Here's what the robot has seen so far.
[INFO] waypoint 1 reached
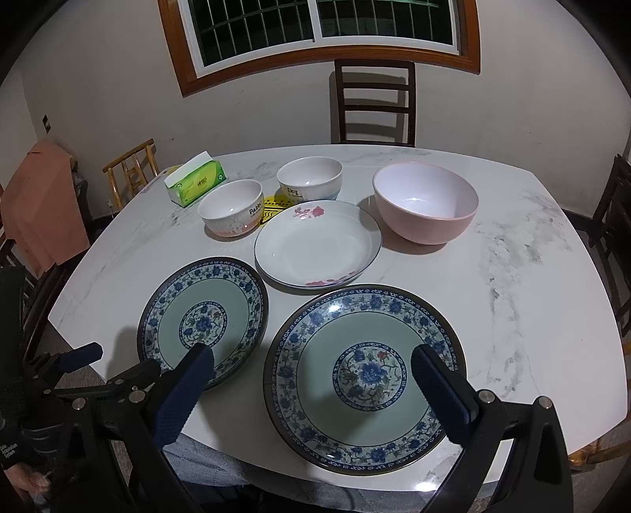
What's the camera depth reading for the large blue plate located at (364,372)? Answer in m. about 0.219 m
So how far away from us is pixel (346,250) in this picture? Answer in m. about 0.334 m
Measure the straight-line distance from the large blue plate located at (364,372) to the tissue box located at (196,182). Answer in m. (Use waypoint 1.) about 0.522 m
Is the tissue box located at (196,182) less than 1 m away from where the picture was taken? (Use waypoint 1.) yes
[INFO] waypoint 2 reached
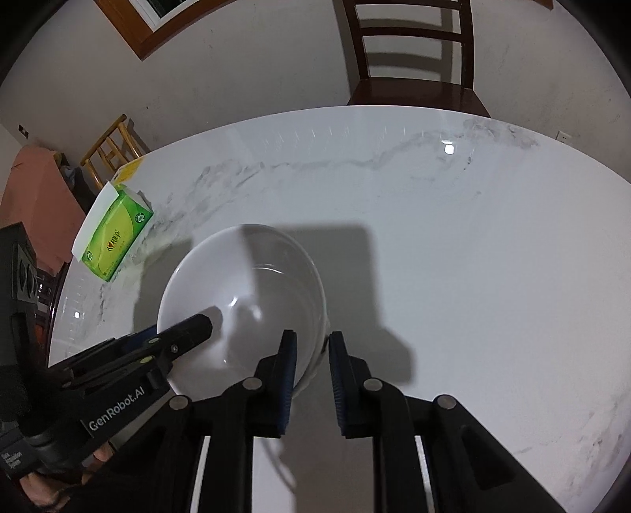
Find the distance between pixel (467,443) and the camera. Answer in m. about 0.046 m
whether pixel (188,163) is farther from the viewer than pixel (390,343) yes
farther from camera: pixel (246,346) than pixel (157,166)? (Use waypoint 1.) no
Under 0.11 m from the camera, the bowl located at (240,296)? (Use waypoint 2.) no
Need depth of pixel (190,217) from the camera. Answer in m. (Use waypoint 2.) about 0.264 m
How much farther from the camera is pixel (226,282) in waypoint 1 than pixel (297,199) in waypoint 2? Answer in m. 0.097 m
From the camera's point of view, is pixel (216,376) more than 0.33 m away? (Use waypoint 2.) no
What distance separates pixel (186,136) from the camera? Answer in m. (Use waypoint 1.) about 1.143 m
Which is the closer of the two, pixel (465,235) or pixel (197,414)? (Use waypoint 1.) pixel (197,414)
